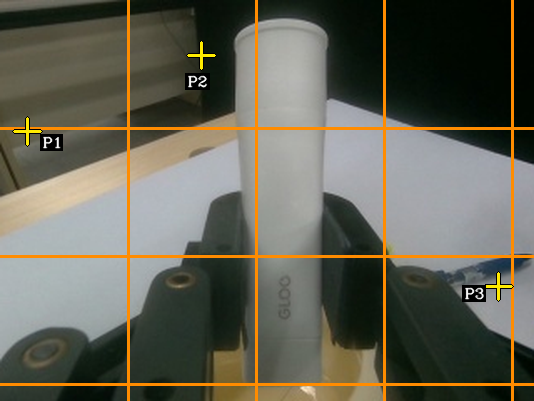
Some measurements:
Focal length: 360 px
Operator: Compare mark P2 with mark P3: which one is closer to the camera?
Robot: mark P3
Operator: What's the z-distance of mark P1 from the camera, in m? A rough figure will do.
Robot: about 1.3 m
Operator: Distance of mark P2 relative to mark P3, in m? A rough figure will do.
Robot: about 1.6 m
